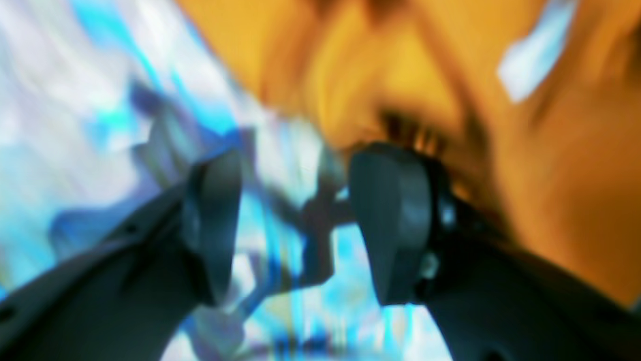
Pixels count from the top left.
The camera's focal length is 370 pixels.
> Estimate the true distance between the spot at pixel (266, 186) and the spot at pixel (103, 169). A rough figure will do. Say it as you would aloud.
Fifty-one millimetres.
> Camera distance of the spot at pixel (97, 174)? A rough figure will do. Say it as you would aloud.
One hundred twelve millimetres.
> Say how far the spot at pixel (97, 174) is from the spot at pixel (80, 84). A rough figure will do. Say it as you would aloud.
Twenty-six millimetres.
